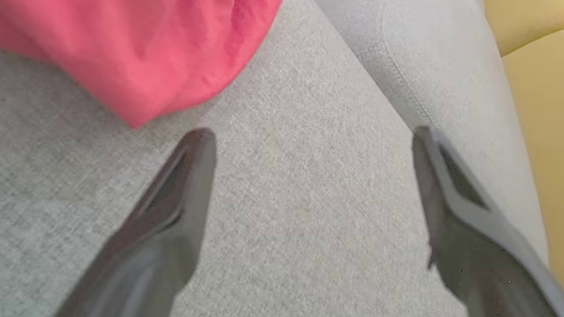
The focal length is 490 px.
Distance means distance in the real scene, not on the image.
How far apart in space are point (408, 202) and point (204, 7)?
22.5cm

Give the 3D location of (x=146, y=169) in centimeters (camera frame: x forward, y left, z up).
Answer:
(17.9, 4.8, -0.3)

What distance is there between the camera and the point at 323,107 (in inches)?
11.77

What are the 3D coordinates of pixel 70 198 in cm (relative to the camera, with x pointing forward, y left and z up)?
(15.5, 6.4, -1.2)

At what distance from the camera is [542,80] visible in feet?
4.531

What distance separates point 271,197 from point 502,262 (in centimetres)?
15.7

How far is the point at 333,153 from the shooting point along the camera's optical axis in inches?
11.16

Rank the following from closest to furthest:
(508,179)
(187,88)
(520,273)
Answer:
(520,273) → (187,88) → (508,179)

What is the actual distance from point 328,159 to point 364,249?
0.173 ft

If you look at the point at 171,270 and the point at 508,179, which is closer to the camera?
the point at 171,270

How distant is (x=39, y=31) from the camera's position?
0.391ft

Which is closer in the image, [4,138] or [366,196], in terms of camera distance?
[4,138]

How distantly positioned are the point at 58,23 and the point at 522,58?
1670mm

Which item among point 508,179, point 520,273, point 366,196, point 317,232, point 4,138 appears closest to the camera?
point 520,273

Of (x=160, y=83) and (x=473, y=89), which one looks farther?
(x=473, y=89)

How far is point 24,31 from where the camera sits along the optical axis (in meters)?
0.120

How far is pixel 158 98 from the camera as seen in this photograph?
0.152 metres

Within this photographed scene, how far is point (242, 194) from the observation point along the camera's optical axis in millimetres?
211

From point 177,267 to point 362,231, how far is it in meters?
0.201

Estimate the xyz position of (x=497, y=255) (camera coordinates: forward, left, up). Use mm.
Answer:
(74, -32, -15)

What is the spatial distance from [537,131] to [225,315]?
4.052 feet

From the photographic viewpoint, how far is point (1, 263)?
0.443 ft

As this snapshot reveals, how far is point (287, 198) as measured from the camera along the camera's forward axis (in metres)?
0.233
